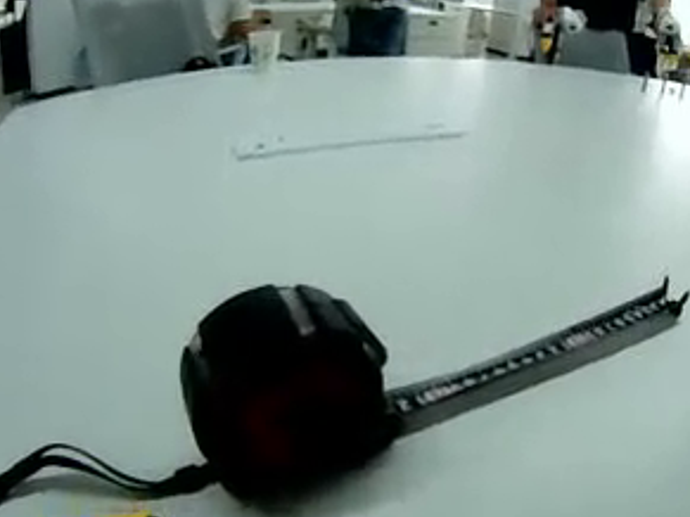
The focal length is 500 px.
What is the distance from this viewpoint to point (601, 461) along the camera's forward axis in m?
0.22

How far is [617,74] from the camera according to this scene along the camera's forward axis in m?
1.41

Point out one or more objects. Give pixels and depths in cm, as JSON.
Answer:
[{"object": "table", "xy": [610, 152], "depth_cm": 64.7}, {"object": "case", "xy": [285, 387], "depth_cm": 17.8}]

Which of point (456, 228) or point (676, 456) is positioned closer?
point (676, 456)

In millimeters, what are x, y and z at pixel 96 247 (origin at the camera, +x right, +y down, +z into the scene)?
(-225, -13, 408)

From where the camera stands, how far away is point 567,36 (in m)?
1.31

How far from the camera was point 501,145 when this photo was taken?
2.060ft

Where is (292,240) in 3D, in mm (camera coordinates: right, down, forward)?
(-43, -15, 409)

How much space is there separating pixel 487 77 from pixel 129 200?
0.85m

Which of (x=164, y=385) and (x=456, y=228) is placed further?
(x=456, y=228)

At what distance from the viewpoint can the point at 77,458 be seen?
224 mm

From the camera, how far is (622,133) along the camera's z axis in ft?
2.44

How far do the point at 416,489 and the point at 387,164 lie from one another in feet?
1.31

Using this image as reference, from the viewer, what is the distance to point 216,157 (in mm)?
577

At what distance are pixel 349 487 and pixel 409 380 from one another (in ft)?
0.26

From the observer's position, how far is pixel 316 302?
0.20 metres

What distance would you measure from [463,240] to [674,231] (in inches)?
9.55

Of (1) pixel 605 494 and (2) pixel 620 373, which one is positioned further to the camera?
(2) pixel 620 373
